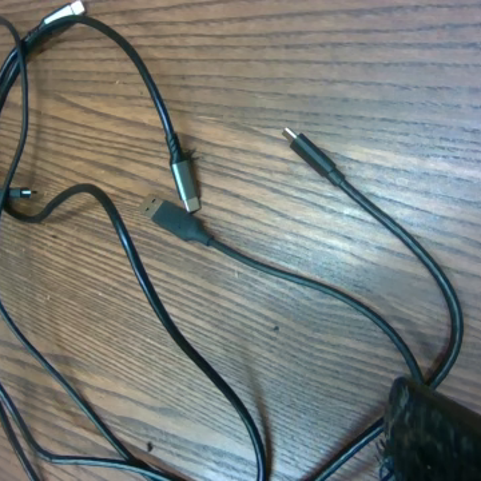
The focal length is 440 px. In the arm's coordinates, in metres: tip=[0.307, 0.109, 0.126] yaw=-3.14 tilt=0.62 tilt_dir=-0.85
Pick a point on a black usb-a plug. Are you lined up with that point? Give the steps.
Black usb-a plug: pixel (170, 215)
Going straight down, the gripper lands at: (293, 314)
Gap right in the picture ≈ -0.066 m
Gap up in the picture ≈ 0.051 m
Picture right, in the arm's axes = (cos(yaw), sin(yaw)) = (cos(-3.14), sin(-3.14)) = (-1.000, -0.002)
Picture up, in the arm's axes = (-sin(yaw), cos(yaw)) = (0.002, -1.000)
Move = gap right × picture right + gap up × picture up = -0.066 × (-1.000, -0.002) + 0.051 × (0.002, -1.000) = (0.066, -0.051) m
Target = tip + move = (0.307, 0.109) + (0.066, -0.051) = (0.373, 0.058) m
Distance to move = √(0.066² + (-0.051)²) = 0.083 m
Lined up (within 0.02 m)? 0.083 ≥ 0.02, so no
